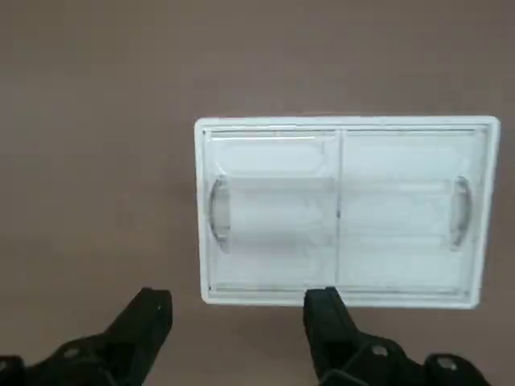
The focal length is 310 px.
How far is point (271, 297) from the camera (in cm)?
48.4
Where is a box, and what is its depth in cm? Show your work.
Pixel: (344, 211)
Edges: (197, 212), (489, 212)
Apparent size = 489 - 197 = 292 px
True size ≈ 42.4 cm
Depth = focal length * true size / apparent size = 310 * 42.4 / 292 = 45.0 cm
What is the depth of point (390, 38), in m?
0.427
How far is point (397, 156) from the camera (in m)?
0.439
